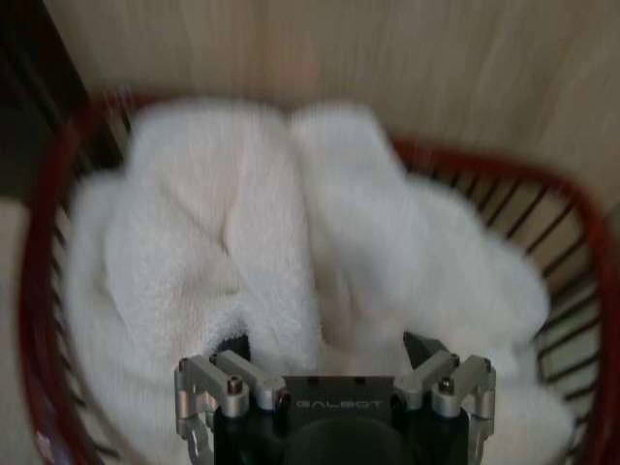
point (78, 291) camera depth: 21.1 cm
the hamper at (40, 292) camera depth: 19.1 cm
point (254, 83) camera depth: 26.9 cm
